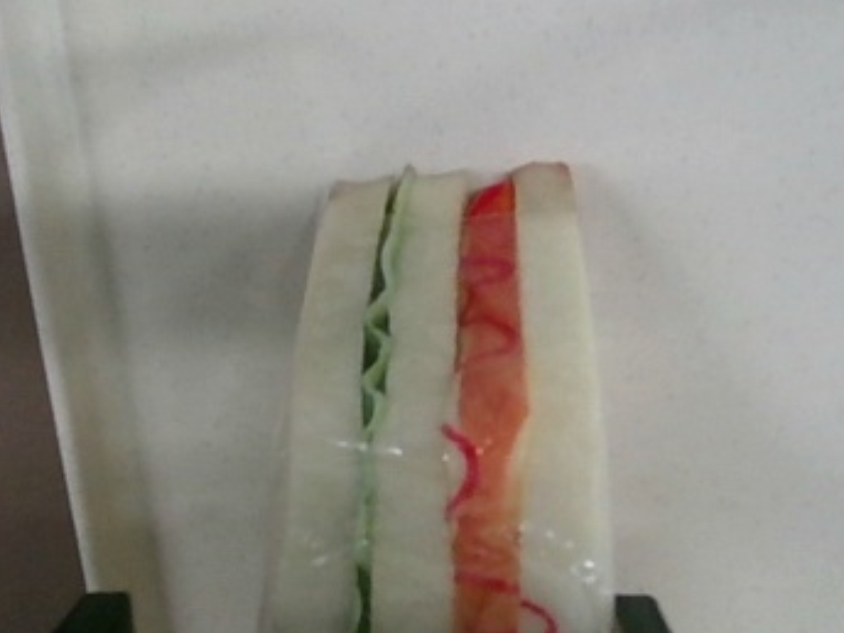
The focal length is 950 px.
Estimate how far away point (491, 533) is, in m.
0.15
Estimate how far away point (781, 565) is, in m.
0.20
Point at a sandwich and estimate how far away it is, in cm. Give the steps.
Position in the image: (437, 572)
Edge pixels: (283, 522), (606, 538)
Size in the image = sqrt((606 - 283)^2 + (538 - 522)^2) = 323 px
Real size: about 5.0 cm
Distance = focal length * real size / size in the image = 950 * 5.0 / 323 = 14.7 cm
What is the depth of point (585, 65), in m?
0.18
